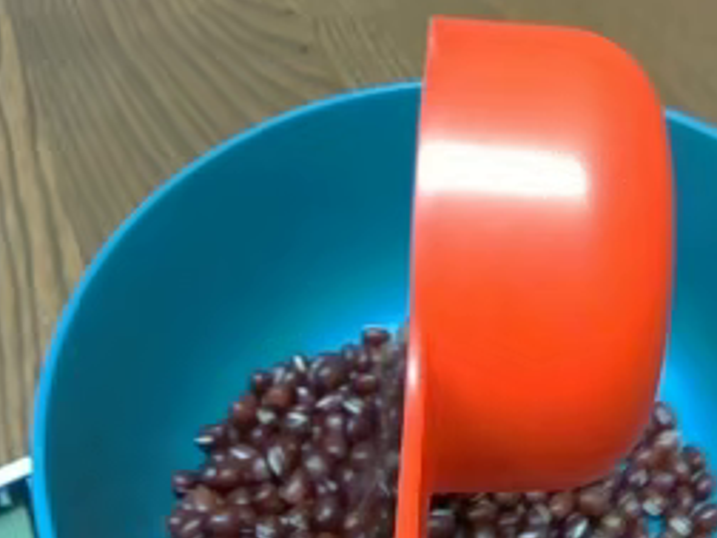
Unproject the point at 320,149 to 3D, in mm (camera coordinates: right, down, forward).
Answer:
(-9, -28, 222)

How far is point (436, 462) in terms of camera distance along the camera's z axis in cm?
10.7

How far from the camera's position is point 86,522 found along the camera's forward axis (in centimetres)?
16.5

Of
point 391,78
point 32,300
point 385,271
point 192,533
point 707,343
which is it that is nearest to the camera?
point 192,533

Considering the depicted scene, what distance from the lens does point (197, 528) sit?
195mm

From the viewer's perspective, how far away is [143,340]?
7.85 inches

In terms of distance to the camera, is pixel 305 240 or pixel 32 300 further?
pixel 32 300

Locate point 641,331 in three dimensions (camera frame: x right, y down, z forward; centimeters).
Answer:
(3.1, 0.7, 9.9)

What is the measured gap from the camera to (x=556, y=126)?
0.098 metres

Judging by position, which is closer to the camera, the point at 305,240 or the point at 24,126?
the point at 305,240

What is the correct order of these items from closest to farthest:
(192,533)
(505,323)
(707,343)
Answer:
(505,323), (192,533), (707,343)

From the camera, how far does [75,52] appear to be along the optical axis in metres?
0.416

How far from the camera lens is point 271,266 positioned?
0.230 meters

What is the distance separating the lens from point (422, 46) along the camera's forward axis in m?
0.413

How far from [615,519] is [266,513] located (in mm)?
79

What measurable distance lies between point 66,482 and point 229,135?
0.230m

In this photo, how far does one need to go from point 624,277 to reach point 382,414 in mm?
134

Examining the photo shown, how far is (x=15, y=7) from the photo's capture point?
44.2 centimetres

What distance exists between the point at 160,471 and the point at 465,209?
0.413 feet

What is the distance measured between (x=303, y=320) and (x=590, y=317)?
0.149 metres

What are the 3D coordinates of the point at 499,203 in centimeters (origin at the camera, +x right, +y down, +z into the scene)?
(1.5, -0.7, 9.6)

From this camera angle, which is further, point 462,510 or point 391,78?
point 391,78

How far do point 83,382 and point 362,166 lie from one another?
8.6cm
